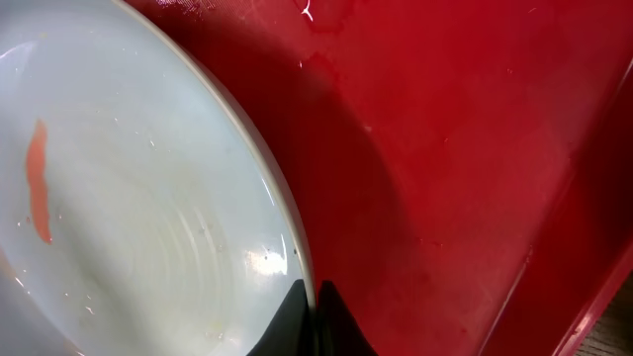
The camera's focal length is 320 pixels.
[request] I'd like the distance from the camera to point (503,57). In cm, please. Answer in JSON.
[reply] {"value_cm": 8.4}
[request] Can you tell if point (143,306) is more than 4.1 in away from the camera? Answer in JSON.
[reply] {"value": true}
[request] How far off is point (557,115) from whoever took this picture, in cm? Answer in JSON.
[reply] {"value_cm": 8.6}
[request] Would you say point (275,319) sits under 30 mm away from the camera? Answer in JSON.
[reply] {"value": false}
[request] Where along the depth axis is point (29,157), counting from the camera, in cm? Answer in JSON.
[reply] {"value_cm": 13.2}
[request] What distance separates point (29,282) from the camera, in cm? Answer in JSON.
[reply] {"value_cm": 15.8}
